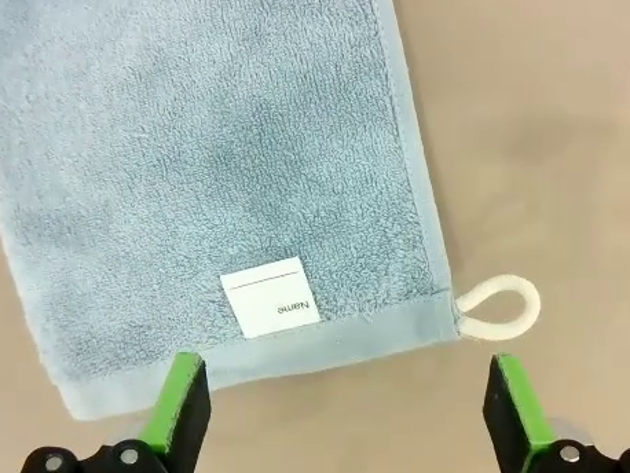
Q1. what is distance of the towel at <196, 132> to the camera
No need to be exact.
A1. 18 cm.

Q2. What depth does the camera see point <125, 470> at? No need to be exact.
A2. About 9 cm.

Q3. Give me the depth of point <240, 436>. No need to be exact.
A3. 22 cm from the camera.

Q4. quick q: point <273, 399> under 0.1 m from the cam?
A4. no

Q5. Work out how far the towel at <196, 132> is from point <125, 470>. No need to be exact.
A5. I get 13 cm.

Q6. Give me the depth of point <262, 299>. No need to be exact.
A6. 20 cm.

